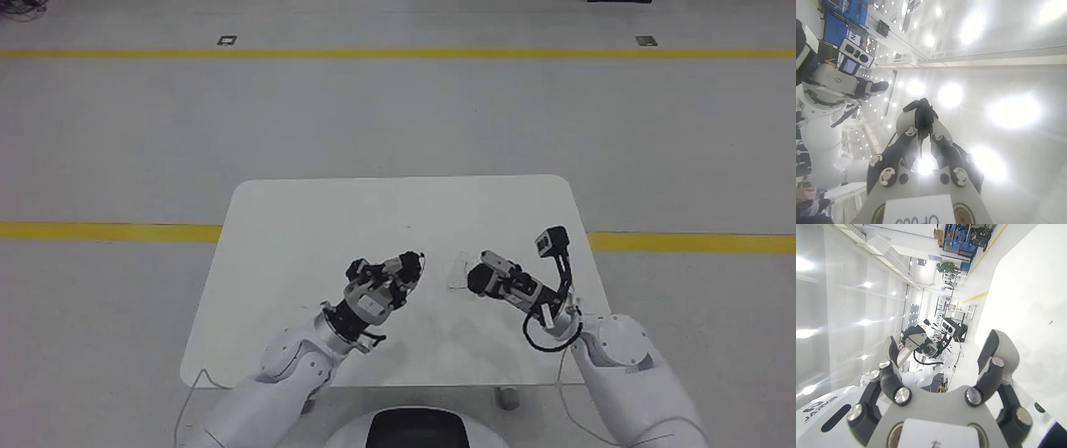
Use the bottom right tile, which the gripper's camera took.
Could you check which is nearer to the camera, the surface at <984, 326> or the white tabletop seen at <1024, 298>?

The closer one is the white tabletop seen at <1024, 298>.

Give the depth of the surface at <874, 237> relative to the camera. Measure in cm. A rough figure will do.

Around 385cm.

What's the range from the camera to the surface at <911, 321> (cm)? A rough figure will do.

Looks like 815cm.

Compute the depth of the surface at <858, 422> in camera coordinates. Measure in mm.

The depth is 55mm.

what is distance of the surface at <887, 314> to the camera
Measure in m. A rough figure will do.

Approximately 6.19m.

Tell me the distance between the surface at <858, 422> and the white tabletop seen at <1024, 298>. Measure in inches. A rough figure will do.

Estimated: 20in.

